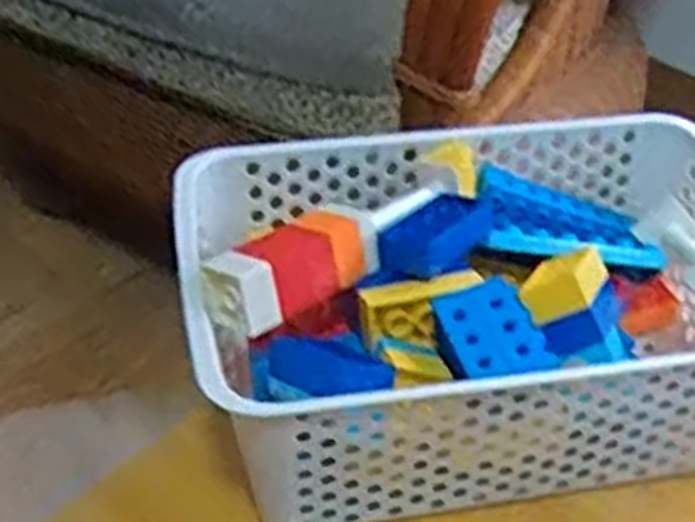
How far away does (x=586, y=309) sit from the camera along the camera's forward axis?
21.06 inches

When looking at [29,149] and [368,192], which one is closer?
[368,192]

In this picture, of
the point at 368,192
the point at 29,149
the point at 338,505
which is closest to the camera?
the point at 338,505

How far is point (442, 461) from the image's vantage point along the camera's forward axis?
1.762 ft

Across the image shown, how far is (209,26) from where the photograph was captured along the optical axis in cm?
113.5

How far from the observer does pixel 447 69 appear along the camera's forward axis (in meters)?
1.022

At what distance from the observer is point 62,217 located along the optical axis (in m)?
1.612

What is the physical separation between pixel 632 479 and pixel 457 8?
0.550 m

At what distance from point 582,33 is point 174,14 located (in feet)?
1.571

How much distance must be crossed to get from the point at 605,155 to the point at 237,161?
8.76 inches

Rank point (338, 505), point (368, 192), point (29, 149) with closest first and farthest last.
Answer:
point (338, 505) < point (368, 192) < point (29, 149)

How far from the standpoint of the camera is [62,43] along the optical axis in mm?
1243

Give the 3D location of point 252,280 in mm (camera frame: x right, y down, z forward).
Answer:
(-42, 10, 528)

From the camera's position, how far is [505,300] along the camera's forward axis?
1.775 feet

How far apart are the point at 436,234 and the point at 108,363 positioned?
88.7 cm

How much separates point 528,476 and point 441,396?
0.304 feet

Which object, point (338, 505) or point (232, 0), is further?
point (232, 0)

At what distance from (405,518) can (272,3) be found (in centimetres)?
71.4

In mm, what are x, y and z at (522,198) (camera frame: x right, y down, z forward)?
(106, -37, 656)

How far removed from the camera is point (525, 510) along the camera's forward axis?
580 millimetres

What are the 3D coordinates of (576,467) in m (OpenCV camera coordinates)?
(0.120, 0.108, 0.562)

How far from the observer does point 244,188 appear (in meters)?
0.648
